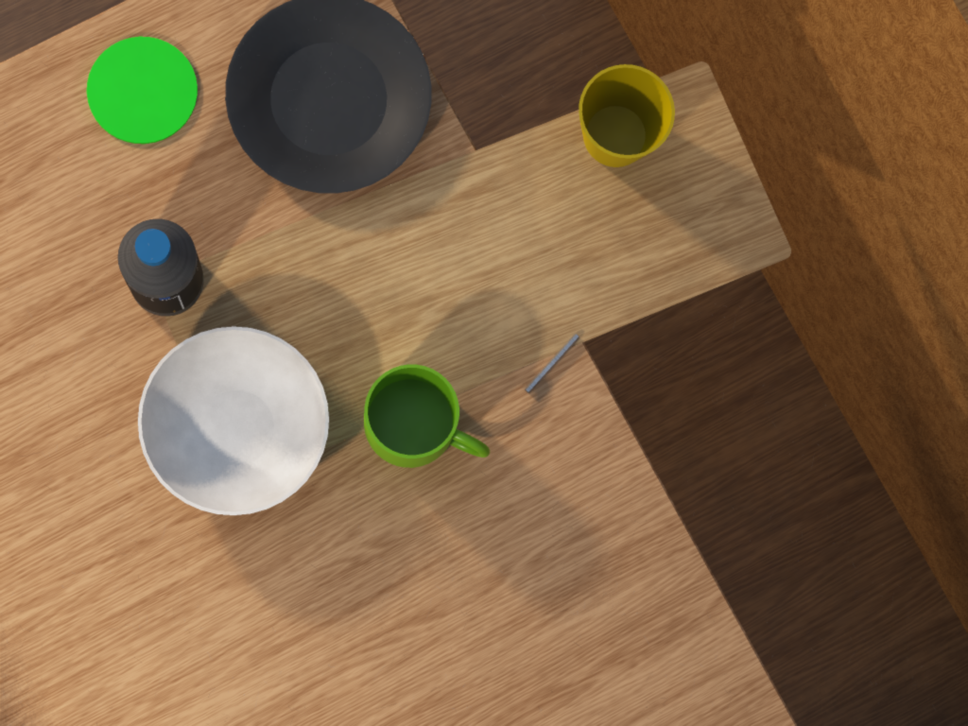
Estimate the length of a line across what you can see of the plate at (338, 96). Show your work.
True size ≈ 19.1 cm
Edge pixels: (225, 96), (430, 96)
Size in the image = 430 - 225 = 205 px
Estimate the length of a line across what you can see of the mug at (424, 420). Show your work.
True size ≈ 9.1 cm
Edge pixels: (374, 451), (458, 401)
Size in the image = sqrt((458 - 374)^2 + (451 - 401)^2) = 98 px
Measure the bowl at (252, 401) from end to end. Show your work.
True size ≈ 16.9 cm
Edge pixels: (166, 488), (300, 354)
Size in the image = sqrt((300 - 166)^2 + (488 - 354)^2) = 190 px
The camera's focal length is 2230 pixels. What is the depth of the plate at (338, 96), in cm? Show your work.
Distance = focal length * true size / size in the image = 2230 * 19.1 / 205 = 207.8 cm
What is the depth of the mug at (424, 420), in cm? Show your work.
Distance = focal length * true size / size in the image = 2230 * 9.1 / 98 = 207.1 cm
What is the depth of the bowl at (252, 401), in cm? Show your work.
Distance = focal length * true size / size in the image = 2230 * 16.9 / 190 = 198.4 cm
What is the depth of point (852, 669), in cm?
271.9
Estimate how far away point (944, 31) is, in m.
1.887
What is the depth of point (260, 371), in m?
2.044
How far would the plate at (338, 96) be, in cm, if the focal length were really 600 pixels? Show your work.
Distance = focal length * true size / size in the image = 600 * 19.1 / 205 = 55.9 cm
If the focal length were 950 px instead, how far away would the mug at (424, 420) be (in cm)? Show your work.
Distance = focal length * true size / size in the image = 950 * 9.1 / 98 = 88.2 cm
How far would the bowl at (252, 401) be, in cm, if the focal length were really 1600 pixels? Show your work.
Distance = focal length * true size / size in the image = 1600 * 16.9 / 190 = 142.3 cm
